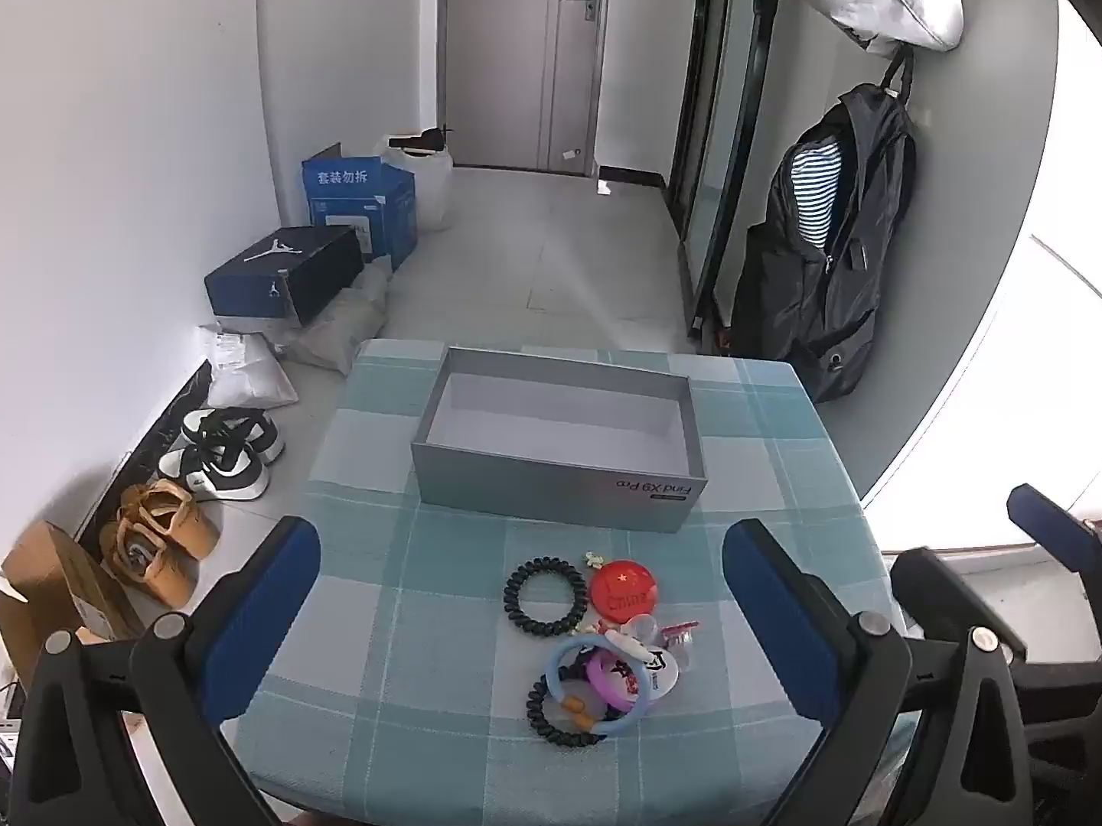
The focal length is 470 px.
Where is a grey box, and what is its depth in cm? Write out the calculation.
Pixel: (517, 435)
Edges: (552, 520), (571, 360)
Size in the image = √((571 - 552)² + (520 - 360)²) = 161 px
Real size ≈ 11.6 cm
Depth = focal length · real size / size in the image = 470 · 11.6 / 161 = 33.9 cm
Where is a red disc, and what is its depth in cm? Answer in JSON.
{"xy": [624, 586], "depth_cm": 26.8}
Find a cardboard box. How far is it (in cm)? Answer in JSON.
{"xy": [364, 193], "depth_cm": 123.3}
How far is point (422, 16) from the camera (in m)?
1.773
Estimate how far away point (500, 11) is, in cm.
178.9
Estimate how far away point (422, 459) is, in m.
0.280
